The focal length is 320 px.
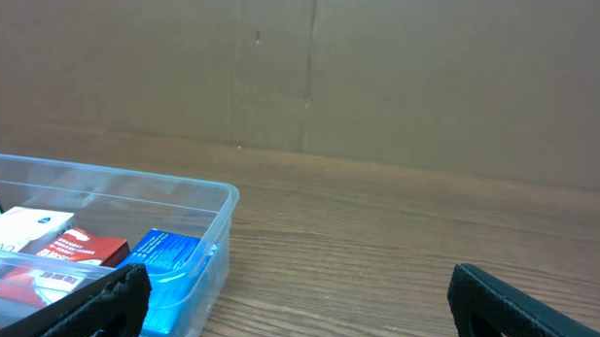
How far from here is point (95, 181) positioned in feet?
1.084

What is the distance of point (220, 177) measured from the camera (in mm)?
532

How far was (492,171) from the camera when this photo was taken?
598 millimetres

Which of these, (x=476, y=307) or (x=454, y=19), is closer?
(x=476, y=307)

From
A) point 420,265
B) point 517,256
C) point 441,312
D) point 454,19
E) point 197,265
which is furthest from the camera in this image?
point 454,19

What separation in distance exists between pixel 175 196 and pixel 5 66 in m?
0.686

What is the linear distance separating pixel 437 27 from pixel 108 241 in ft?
1.840

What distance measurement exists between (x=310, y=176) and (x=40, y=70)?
64.1 cm

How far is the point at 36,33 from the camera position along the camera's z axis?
64.0 cm

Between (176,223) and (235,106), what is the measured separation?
1.128ft

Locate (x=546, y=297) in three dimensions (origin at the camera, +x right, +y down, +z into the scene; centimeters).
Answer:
(26.1, 13.7, 33.8)

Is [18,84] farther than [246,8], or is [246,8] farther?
[18,84]

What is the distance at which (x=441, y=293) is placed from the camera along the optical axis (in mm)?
334

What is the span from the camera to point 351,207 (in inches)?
18.71

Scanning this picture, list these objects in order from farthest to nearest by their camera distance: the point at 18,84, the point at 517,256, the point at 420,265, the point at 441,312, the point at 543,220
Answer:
the point at 18,84 → the point at 543,220 → the point at 517,256 → the point at 420,265 → the point at 441,312

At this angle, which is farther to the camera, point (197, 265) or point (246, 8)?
point (246, 8)

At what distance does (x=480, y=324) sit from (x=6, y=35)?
3.080ft

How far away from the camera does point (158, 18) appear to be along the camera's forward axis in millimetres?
588

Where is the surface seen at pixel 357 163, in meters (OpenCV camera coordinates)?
(0.110, -0.010, 0.613)

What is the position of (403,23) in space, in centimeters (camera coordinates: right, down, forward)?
(17.2, -24.3, 52.6)

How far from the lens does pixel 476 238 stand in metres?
0.423

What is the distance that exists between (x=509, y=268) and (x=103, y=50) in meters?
0.785

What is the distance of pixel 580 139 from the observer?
55.0 cm
